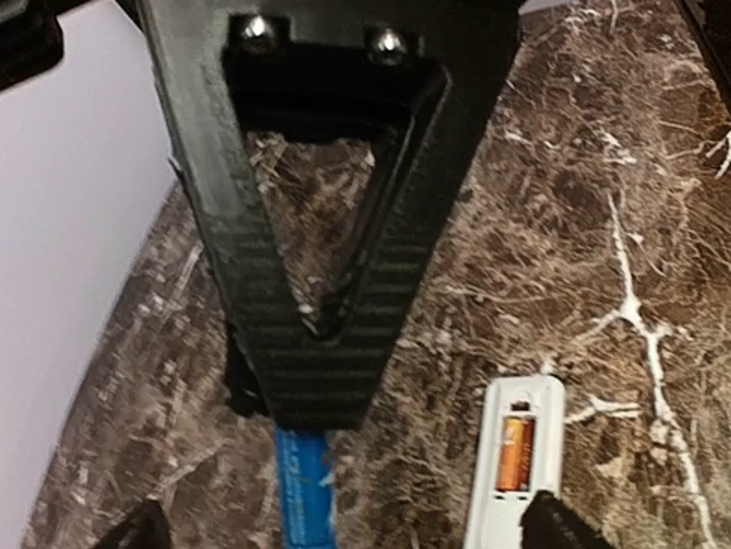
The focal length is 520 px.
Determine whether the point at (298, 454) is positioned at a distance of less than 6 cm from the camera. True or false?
false
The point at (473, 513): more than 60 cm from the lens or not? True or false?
false
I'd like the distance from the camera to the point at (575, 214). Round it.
Roughly 37 cm from the viewpoint.
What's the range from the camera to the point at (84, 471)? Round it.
Around 47 cm.
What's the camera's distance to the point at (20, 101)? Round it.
Somewhere near 55 cm.
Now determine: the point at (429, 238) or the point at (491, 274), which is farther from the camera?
The point at (491, 274), by depth.
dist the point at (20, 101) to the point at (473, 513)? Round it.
I get 69 cm.
